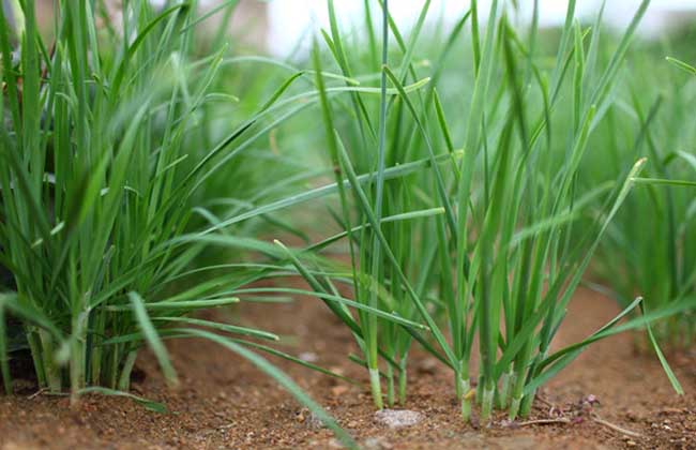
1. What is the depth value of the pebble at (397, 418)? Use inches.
roughly 21.2 in
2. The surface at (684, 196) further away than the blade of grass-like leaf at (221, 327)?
yes
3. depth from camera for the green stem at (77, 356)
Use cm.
roughly 48.8 cm
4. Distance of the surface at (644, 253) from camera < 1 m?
yes
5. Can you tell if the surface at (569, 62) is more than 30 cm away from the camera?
yes
